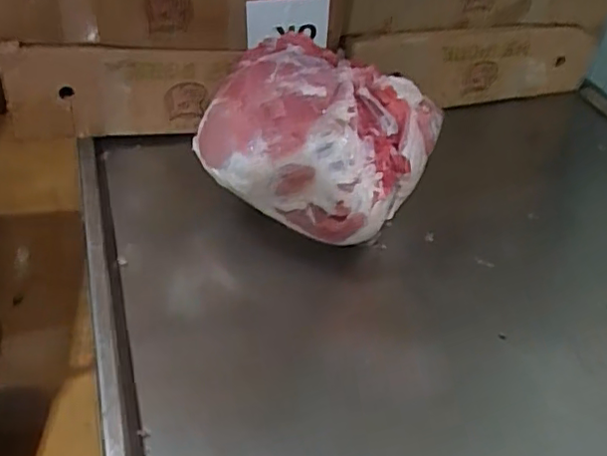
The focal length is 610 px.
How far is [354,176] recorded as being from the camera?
83.4 centimetres

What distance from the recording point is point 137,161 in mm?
1101

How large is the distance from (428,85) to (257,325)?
1.893 ft

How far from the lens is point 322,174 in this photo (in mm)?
843

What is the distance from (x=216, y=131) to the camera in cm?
87.6

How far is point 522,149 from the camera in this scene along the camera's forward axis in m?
1.232

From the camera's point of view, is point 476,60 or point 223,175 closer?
point 223,175

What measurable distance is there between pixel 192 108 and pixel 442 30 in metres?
0.496

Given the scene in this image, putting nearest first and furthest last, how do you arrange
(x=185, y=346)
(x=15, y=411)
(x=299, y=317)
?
1. (x=299, y=317)
2. (x=185, y=346)
3. (x=15, y=411)

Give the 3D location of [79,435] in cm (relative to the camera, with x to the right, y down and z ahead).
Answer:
(-58.4, 54.0, 157.6)

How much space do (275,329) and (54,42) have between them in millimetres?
653

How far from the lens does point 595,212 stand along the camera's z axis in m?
0.916

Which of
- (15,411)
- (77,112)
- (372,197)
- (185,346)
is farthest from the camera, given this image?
(15,411)

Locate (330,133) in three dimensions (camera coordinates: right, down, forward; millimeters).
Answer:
(38, -130, 840)

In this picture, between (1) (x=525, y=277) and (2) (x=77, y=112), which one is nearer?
(1) (x=525, y=277)

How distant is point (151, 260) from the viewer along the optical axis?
1.213 metres

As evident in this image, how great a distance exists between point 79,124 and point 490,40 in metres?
0.782

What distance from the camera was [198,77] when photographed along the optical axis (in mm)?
1048

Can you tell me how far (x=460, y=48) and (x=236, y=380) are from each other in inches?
33.63

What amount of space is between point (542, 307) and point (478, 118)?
509 millimetres

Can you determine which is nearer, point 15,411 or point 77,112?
point 77,112

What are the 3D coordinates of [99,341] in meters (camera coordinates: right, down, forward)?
(-0.240, 0.133, 0.711)

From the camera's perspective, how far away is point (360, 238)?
887 mm
